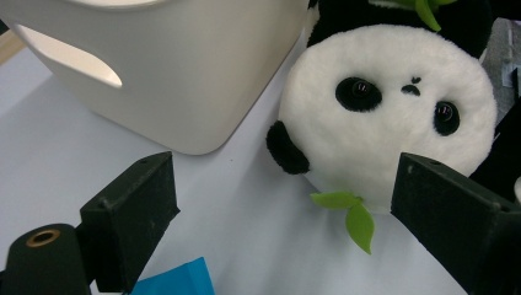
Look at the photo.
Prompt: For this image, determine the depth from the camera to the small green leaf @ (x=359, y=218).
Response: around 17.2 cm

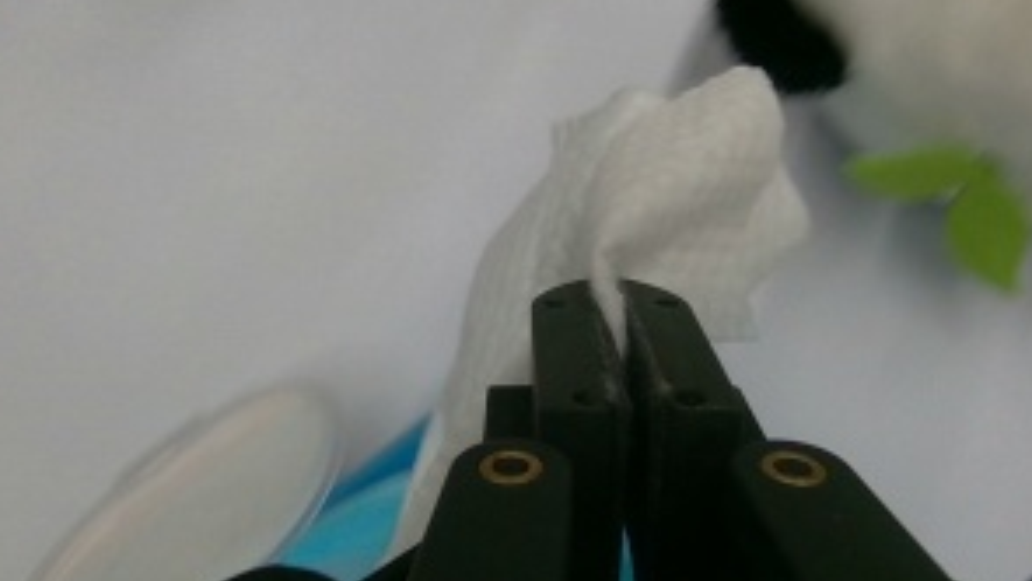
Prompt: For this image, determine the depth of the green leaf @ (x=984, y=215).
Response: around 17.9 cm

